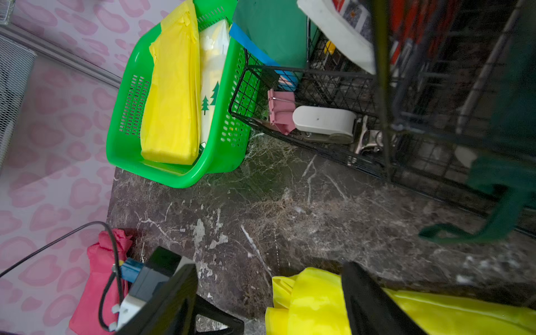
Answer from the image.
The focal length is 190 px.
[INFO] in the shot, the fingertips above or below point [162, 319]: above
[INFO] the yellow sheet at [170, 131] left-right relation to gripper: left
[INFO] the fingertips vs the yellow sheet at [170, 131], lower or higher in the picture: lower
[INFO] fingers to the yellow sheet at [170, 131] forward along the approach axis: 25.9 centimetres
